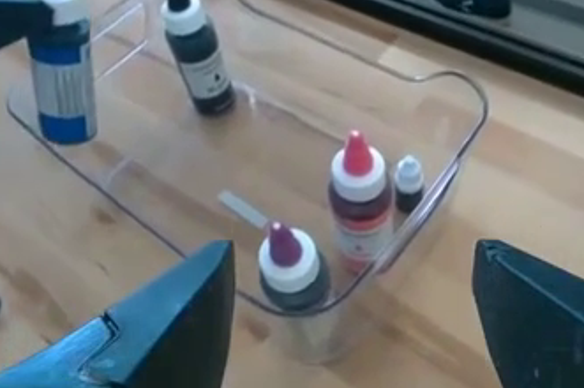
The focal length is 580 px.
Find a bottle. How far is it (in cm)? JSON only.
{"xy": [193, 36], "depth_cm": 39.3}
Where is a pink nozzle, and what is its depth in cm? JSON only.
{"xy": [286, 249], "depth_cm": 26.0}
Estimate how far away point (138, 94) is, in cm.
48.7
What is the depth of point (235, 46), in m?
0.508
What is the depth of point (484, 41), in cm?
45.9
